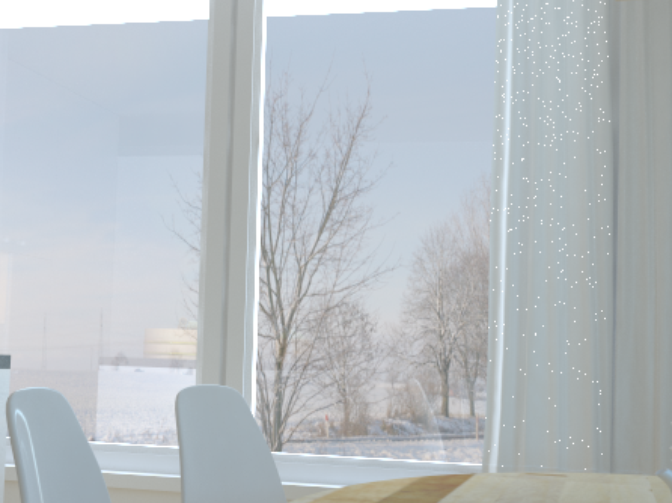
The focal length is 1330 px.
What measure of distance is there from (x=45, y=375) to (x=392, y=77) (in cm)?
169

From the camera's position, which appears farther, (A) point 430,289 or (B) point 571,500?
(A) point 430,289

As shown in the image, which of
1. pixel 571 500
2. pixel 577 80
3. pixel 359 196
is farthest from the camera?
pixel 359 196

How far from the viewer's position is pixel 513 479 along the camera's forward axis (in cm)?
294

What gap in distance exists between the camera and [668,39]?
175 inches

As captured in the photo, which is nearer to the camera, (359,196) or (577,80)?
(577,80)

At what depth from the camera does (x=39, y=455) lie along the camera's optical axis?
2.27 meters

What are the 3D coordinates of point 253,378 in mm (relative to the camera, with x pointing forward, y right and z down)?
(4779, -295, 453)

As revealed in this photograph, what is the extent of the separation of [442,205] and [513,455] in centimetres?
89

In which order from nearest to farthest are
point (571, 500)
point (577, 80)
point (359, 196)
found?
point (571, 500), point (577, 80), point (359, 196)

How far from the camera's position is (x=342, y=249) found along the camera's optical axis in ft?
15.6

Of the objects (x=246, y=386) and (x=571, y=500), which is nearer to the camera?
(x=571, y=500)

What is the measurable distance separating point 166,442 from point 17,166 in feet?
3.95

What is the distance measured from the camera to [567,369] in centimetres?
438

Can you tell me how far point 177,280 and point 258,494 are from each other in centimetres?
185

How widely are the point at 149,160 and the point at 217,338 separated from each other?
2.35 ft

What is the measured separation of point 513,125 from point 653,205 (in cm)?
51

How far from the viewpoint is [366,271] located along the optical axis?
15.5ft

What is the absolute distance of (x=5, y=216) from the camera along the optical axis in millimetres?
5021

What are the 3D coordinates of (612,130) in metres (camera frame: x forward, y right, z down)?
(4.45, 0.89, -0.40)

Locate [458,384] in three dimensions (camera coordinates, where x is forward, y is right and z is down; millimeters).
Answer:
(4640, 412, 451)

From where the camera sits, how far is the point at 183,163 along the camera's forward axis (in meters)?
4.90

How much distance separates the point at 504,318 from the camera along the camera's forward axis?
14.6 feet
